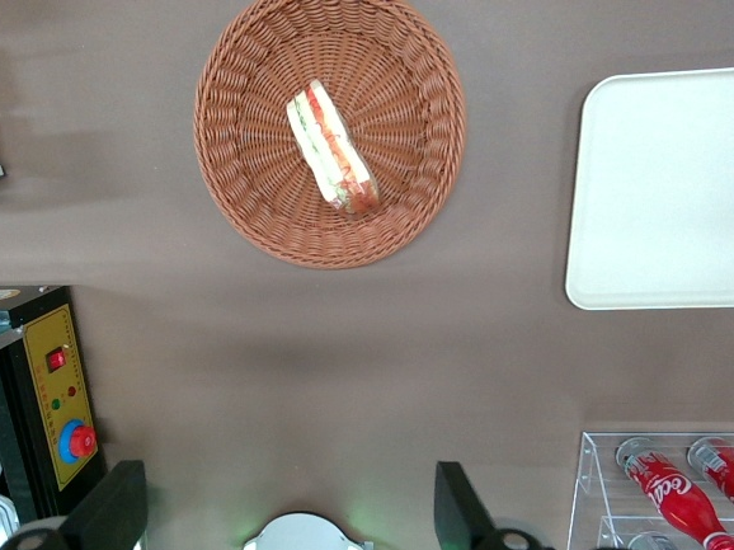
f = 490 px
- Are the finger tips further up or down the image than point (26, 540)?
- Up.
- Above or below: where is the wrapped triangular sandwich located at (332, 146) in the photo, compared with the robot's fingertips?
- Above.
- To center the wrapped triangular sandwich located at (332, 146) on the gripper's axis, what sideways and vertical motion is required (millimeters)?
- Right: 15 mm / up: 160 mm.
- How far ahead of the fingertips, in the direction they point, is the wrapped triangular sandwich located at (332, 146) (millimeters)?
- 359 mm.
